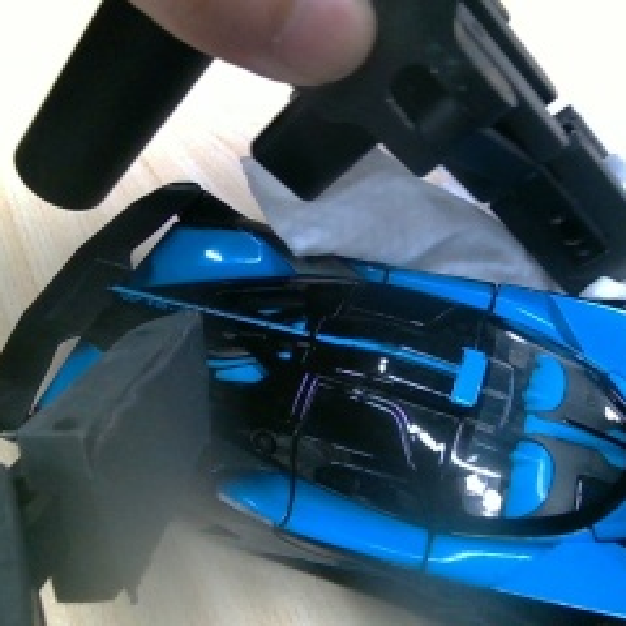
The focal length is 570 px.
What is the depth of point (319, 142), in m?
0.110
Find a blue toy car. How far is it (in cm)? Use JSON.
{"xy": [426, 449], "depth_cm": 10.0}
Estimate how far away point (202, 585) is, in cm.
11.1
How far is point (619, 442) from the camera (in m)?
0.096
